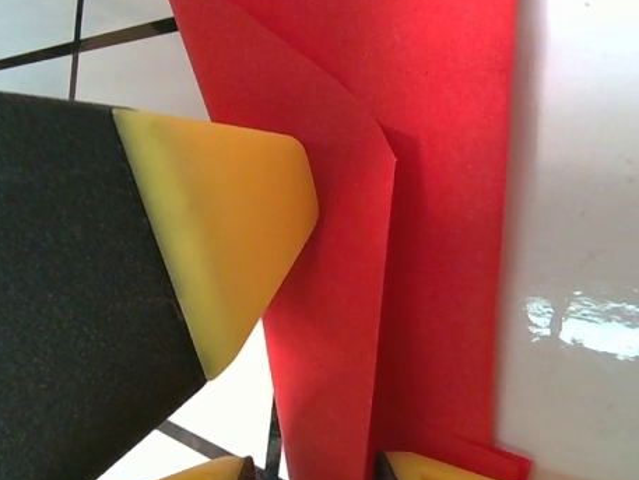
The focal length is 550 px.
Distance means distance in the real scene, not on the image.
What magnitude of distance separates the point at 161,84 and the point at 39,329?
97mm

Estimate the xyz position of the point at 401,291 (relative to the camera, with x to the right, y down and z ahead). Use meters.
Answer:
(0.014, 0.009, 0.093)

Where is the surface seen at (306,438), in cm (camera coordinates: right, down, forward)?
(-0.2, 3.8, 10.2)

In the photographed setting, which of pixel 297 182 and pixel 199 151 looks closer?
pixel 199 151

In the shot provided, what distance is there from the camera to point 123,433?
6.6cm

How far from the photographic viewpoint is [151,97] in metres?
0.146

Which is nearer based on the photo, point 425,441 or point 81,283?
point 81,283

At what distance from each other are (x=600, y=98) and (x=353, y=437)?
2.60 inches

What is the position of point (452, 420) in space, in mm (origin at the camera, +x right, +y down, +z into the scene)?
(21, 29, 88)

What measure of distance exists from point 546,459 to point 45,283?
7.2cm

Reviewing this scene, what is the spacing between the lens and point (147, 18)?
14.9 centimetres

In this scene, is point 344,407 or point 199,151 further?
point 344,407

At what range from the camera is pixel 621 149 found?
7.7cm

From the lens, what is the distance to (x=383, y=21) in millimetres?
96

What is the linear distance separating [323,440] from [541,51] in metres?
0.074

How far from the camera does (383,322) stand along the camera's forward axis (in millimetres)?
94

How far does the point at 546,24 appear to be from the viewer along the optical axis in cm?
8.5

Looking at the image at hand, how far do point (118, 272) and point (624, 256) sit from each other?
2.61 inches

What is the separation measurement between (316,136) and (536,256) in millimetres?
43

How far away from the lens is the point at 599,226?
7.8cm

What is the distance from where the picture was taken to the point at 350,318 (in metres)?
0.097
